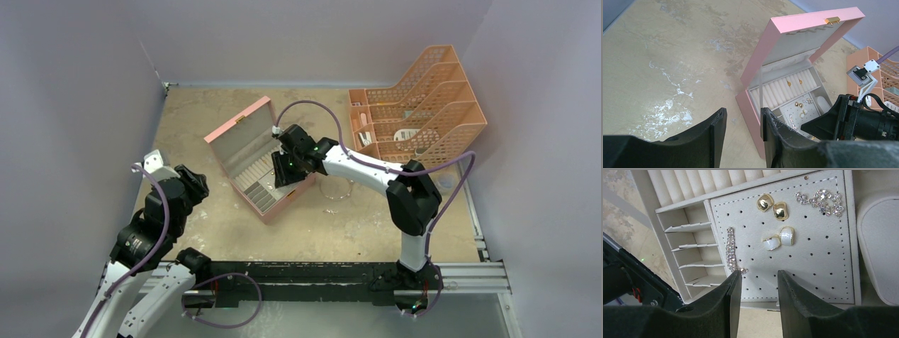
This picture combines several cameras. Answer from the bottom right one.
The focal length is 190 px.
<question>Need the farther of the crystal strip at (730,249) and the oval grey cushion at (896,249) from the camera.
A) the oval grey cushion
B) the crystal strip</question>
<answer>B</answer>
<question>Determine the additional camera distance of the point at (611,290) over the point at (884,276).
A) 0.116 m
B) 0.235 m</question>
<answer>B</answer>
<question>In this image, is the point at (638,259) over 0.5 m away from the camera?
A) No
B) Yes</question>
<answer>A</answer>
